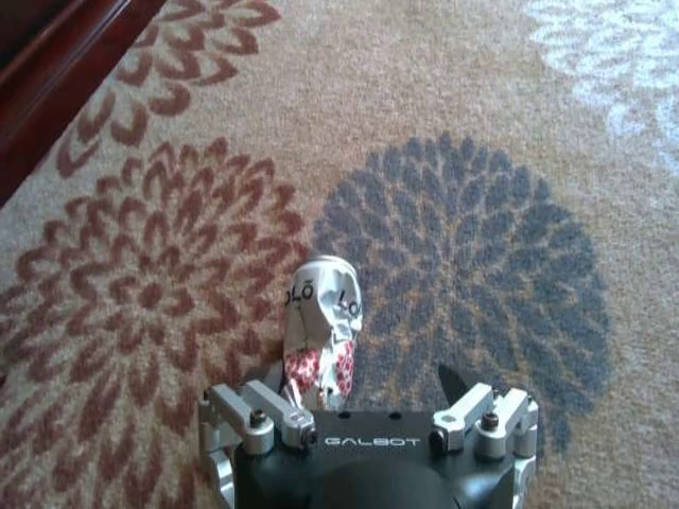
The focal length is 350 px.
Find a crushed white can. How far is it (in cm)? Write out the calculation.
Location: (324, 306)
Opposite edges: (285, 331), (358, 333)
Apparent size = √((358 − 285)² + (333 − 331)²) = 73 px
Physical size ≈ 5.2 cm
Distance = focal length × physical size / apparent size = 350 × 5.2 / 73 = 24.9 cm
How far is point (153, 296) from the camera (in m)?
0.309
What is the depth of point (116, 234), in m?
0.343
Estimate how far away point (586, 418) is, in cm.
23.6
